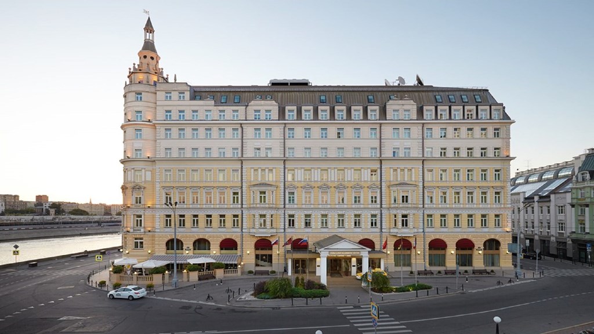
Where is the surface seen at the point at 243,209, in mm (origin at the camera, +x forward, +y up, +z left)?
(61312, -6589, 8407)

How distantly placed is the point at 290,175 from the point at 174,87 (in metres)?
23.3

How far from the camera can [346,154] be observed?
61.5 metres

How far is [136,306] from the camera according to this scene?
128 ft

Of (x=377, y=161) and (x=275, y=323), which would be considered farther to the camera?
(x=377, y=161)

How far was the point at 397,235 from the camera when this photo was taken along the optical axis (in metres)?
60.1

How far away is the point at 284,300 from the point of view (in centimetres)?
4056

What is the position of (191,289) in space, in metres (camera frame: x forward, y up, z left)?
(47.91, -14.95, 12.89)

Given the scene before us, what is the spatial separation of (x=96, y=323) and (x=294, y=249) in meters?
32.0

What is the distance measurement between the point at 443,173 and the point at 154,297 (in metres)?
44.9

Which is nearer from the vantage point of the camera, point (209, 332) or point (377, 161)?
point (209, 332)

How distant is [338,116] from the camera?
6244 cm

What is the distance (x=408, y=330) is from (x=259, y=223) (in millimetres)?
34308

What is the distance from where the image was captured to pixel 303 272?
5928 cm

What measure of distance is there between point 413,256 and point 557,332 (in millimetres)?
33007

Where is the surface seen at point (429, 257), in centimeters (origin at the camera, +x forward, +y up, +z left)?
(6122, -1411, -2074)

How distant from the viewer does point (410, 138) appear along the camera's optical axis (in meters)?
61.7

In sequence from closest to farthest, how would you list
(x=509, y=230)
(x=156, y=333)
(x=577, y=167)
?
(x=156, y=333), (x=509, y=230), (x=577, y=167)

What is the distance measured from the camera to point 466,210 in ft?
201

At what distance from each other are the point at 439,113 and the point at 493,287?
89.2ft

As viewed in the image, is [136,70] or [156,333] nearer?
[156,333]

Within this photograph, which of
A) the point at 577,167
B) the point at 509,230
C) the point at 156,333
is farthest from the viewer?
the point at 577,167

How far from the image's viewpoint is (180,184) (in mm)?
61969
